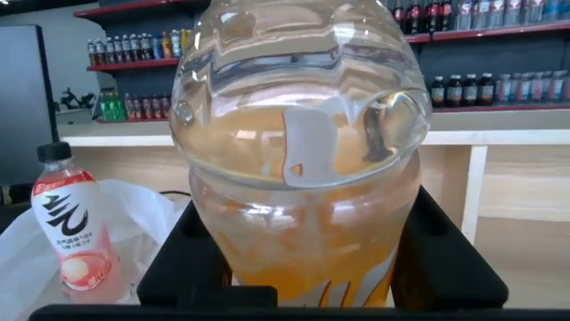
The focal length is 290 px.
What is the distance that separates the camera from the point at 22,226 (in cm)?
37.1

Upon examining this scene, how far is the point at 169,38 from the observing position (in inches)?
73.84

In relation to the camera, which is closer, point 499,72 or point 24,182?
point 24,182

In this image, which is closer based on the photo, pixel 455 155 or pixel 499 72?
pixel 455 155

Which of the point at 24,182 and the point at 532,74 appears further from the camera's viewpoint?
the point at 532,74

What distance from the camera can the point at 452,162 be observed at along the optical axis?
1.498 ft

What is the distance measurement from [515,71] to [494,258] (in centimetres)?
170.6

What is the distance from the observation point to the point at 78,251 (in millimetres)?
341

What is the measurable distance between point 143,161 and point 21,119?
222 mm

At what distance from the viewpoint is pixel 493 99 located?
1.57m

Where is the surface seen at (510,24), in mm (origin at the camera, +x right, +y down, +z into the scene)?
(1172, -702, 1516)

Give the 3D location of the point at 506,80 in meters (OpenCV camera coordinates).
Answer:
(1.147, -0.411, 1.512)

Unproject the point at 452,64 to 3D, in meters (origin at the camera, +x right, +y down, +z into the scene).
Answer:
(0.980, -0.555, 1.703)

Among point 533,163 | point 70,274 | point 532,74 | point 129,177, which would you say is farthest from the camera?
point 532,74

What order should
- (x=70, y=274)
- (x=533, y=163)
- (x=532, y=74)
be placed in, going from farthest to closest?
1. (x=532, y=74)
2. (x=533, y=163)
3. (x=70, y=274)

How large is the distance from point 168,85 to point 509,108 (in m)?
2.07

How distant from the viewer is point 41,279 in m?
0.38

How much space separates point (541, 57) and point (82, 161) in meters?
2.14

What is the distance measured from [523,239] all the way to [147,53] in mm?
2096

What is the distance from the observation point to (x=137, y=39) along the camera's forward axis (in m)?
1.89

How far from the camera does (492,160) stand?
0.46m

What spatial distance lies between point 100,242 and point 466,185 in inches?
18.95

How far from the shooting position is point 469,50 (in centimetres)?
165.6
